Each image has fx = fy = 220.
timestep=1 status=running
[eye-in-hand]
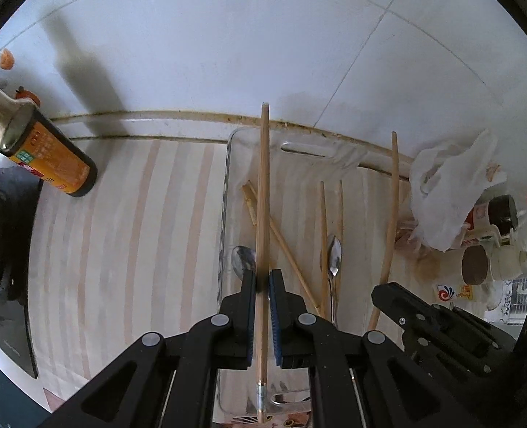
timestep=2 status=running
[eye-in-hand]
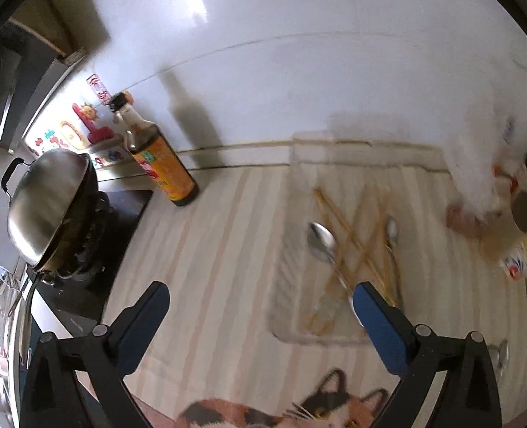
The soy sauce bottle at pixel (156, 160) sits 0.321 m from the camera.
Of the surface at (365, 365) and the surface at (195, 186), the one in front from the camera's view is the surface at (365, 365).
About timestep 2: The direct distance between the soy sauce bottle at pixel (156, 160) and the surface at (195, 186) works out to 0.110 m.
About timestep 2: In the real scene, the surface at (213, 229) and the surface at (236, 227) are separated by 0.043 m, point to point.
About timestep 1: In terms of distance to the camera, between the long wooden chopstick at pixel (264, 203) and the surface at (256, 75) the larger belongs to the surface at (256, 75).
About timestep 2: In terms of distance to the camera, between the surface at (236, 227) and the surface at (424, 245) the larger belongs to the surface at (236, 227).
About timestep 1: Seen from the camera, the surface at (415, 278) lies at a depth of 0.298 m.
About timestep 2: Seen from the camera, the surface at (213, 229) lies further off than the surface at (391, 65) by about 0.162 m.
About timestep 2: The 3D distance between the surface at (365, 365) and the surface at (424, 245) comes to 0.186 m.
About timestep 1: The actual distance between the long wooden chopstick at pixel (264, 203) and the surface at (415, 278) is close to 0.322 m.
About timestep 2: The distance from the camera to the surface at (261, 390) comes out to 0.216 m.
